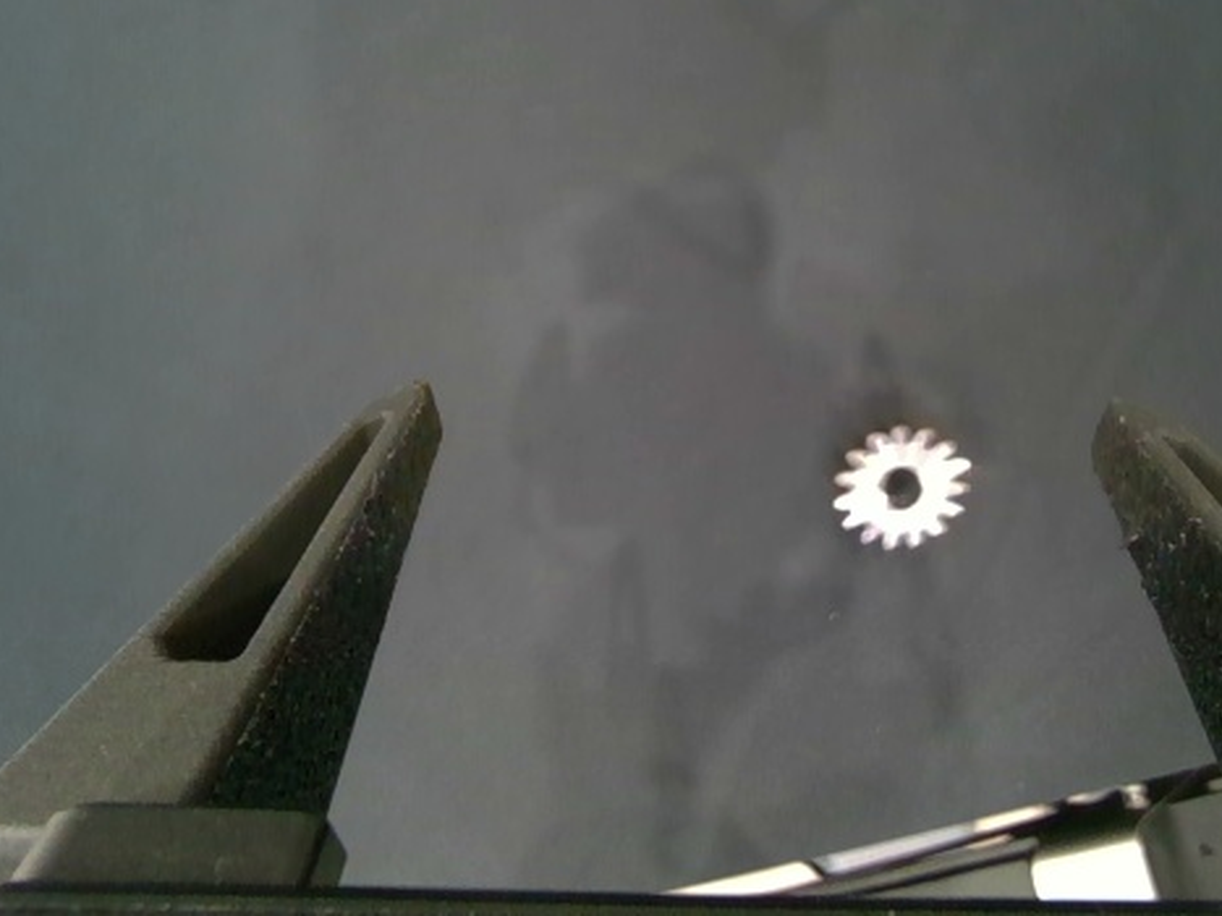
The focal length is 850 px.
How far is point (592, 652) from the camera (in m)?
0.323
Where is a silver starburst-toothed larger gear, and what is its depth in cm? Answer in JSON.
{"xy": [901, 485], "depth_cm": 28.7}
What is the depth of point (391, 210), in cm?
27.6
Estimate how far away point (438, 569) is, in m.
0.312
